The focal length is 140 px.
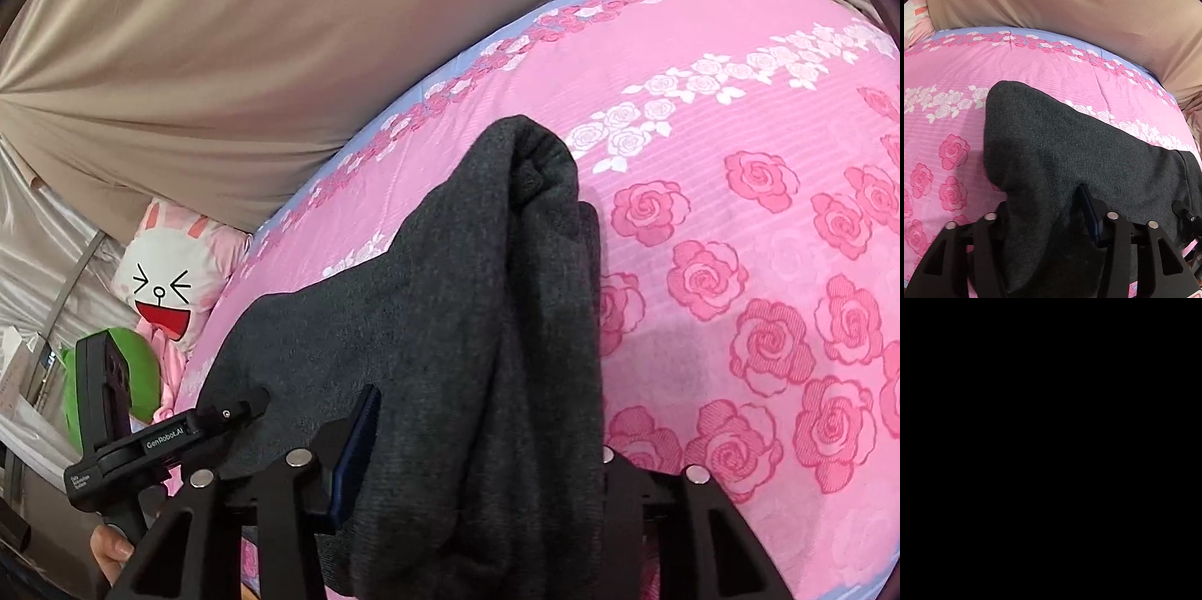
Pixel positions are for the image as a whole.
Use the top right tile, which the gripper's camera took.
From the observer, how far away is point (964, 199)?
103 millimetres

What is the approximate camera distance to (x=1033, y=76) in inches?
8.27

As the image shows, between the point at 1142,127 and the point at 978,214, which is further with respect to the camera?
the point at 1142,127

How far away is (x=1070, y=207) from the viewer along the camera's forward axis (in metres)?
0.110

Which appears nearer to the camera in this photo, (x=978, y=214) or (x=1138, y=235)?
(x=1138, y=235)

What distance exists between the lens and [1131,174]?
152 mm

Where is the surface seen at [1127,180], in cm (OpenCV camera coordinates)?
(8.8, 3.5, 14.7)

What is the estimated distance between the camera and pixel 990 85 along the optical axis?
0.175 m

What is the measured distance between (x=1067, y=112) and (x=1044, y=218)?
0.110 meters

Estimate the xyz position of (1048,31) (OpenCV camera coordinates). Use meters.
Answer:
(-0.015, -0.406, 0.367)

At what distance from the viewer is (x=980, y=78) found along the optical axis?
7.01 inches

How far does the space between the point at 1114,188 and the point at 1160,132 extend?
0.238m

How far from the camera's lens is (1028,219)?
83mm

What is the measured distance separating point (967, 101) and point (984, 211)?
0.444 ft

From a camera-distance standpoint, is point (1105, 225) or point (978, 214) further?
point (978, 214)

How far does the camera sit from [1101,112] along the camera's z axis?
0.212m

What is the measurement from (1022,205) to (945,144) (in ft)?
0.352

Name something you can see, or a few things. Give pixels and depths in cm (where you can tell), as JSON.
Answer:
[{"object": "dark grey pants", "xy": [1064, 156], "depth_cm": 12.8}, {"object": "pink rose-print bedspread", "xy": [938, 75]}]
